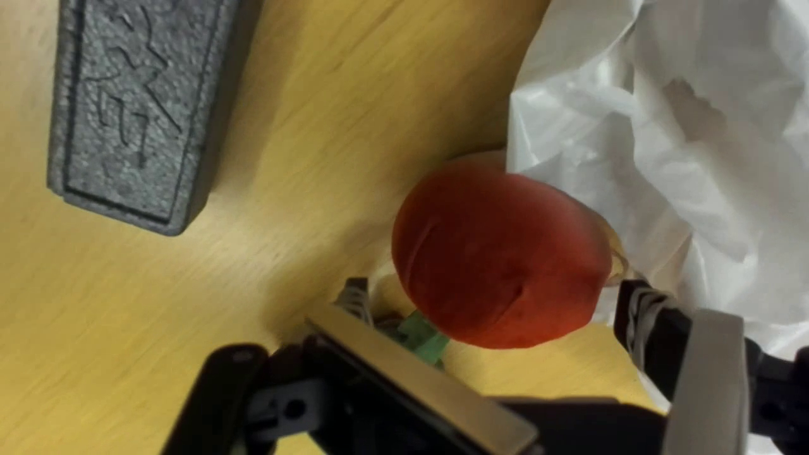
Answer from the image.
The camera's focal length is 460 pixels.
The span of the plush from edge to edge is 7.9cm.
The direct distance between the white bag at (658,125) and the plush at (501,245) works out to 6.0cm.
Looking through the camera, the white bag is about 14.1cm away.
Relative to the camera, the plush sits at a depth of 15.6cm.
